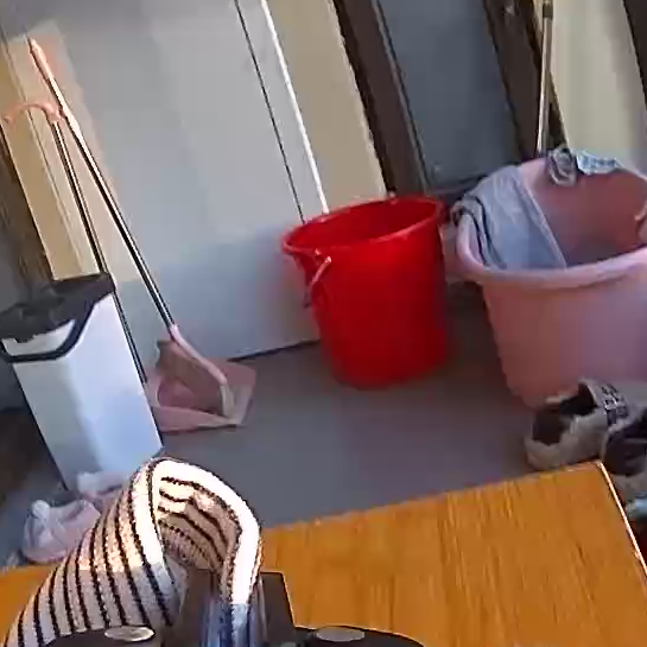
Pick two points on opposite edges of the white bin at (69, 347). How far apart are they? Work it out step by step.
Real size ≈ 22.7 cm
Edge pixels: (26, 398), (136, 364)
Apparent size = sqrt((136 - 26)^2 + (398 - 364)^2) = 115 px
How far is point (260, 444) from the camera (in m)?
1.71
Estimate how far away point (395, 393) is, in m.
1.72
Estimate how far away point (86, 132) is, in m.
1.94
